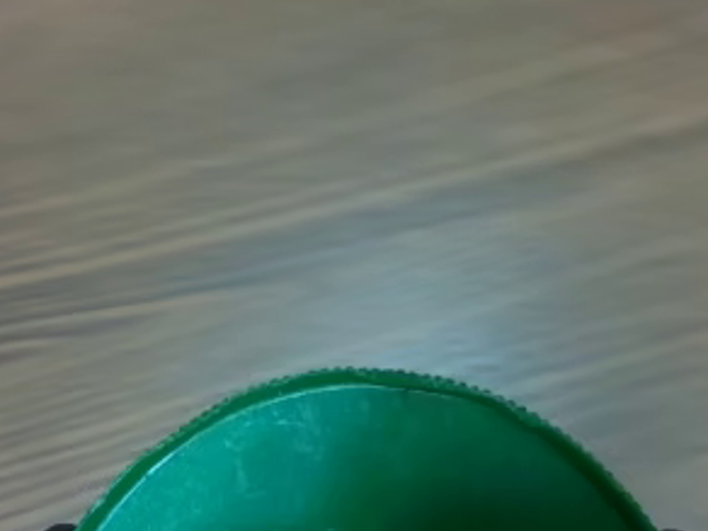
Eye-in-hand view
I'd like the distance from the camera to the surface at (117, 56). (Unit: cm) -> 23.6
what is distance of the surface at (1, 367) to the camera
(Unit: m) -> 0.208
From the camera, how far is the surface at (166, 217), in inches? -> 8.5
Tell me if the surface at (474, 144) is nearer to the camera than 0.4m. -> Yep
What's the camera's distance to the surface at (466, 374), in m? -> 0.192
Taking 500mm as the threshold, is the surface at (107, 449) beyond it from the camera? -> Nope
